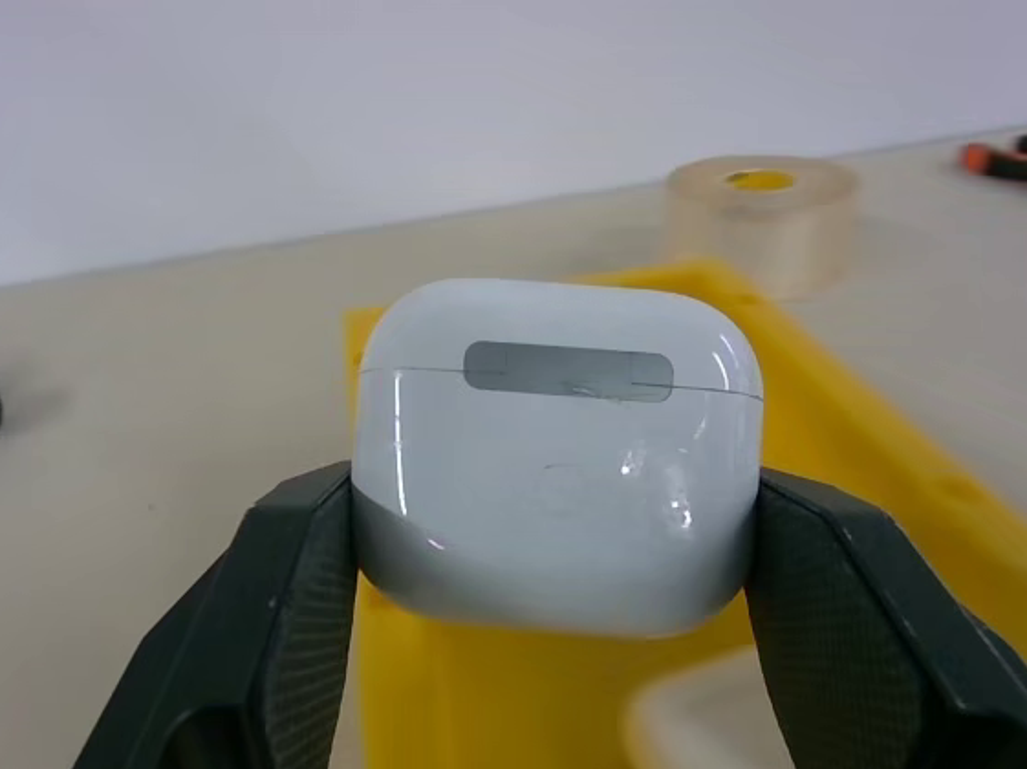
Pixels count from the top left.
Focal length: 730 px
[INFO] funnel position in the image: Not in frame
